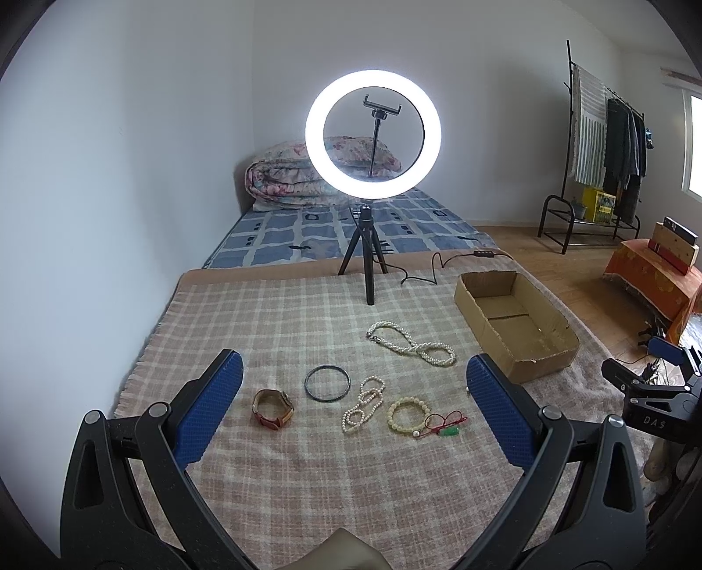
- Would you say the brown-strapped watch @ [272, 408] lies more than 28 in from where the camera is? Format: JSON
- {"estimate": false}
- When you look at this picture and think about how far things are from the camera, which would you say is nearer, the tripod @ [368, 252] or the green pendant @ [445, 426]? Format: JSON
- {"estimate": "green pendant"}
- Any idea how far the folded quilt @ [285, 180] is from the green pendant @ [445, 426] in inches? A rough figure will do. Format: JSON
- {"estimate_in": 46}
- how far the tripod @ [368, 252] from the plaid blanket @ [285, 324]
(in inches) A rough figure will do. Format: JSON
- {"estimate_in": 9}
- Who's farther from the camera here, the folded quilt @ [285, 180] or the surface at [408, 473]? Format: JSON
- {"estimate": "folded quilt @ [285, 180]"}
